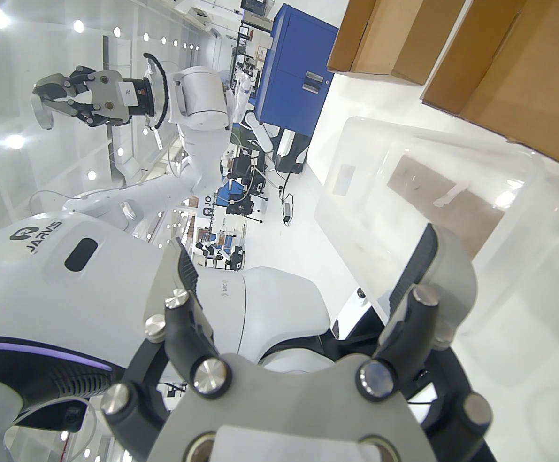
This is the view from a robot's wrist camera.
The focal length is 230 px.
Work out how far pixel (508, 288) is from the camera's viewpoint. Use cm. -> 20.7 cm
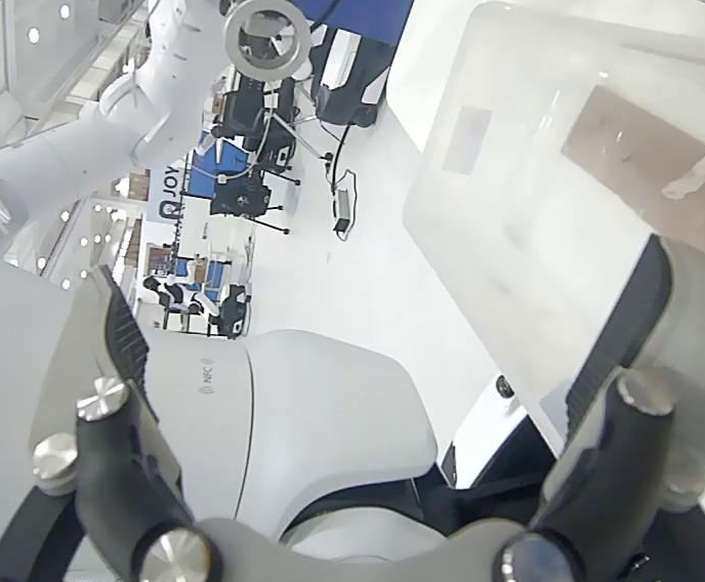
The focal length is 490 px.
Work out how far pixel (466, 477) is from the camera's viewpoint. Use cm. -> 104.8 cm
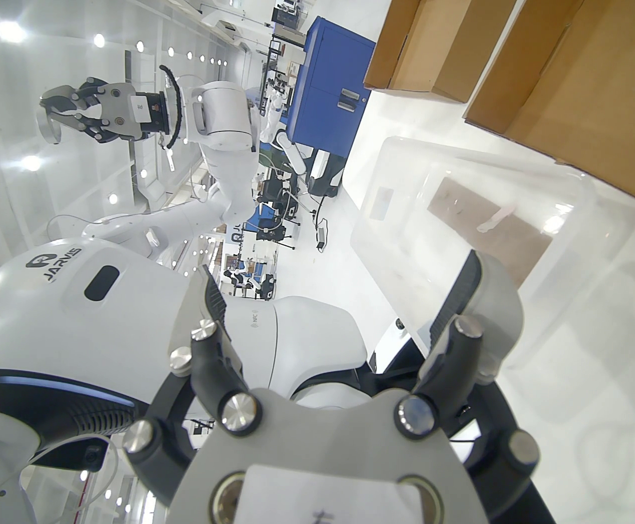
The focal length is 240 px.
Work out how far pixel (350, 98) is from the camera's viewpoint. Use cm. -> 129.7 cm
